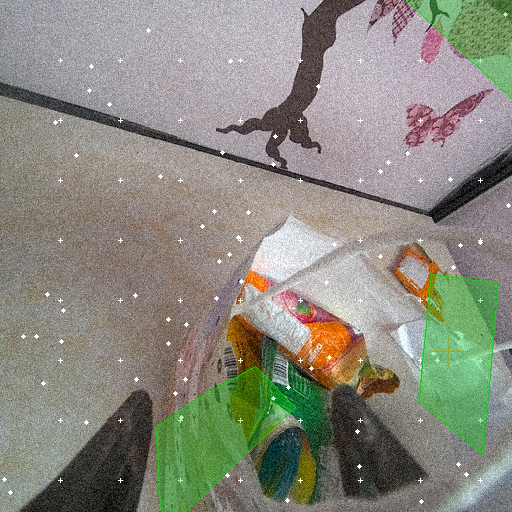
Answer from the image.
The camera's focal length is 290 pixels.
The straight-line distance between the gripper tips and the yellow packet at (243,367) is 15 cm.
